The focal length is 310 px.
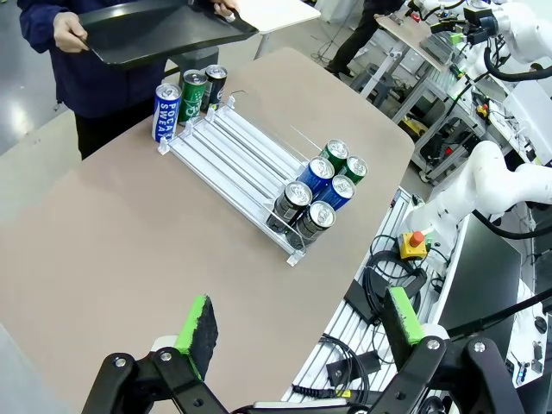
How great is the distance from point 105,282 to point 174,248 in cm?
14.2

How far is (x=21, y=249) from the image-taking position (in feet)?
1.422

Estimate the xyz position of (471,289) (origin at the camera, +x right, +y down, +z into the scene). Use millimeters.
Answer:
(654, 262, 878)

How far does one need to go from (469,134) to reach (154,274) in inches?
100.03

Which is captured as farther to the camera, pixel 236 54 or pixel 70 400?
pixel 236 54

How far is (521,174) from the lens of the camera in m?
0.656

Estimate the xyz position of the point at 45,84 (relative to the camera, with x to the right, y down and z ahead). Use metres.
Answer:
(-1.581, -0.872, 1.602)

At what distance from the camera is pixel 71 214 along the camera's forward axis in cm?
50.3

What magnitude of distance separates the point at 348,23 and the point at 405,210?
131.07 inches

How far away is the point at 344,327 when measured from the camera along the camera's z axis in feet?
2.478

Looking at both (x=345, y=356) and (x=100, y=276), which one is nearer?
(x=100, y=276)

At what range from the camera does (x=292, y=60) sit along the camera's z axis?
1.010 metres

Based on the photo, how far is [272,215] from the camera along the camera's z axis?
0.592 metres

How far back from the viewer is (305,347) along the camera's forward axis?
1.794 ft

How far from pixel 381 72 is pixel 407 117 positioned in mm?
604

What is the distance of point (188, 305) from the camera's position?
1.675 feet

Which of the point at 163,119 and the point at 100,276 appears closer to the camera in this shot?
the point at 100,276

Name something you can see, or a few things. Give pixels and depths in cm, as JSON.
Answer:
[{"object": "table", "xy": [113, 260], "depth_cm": 49.8}]
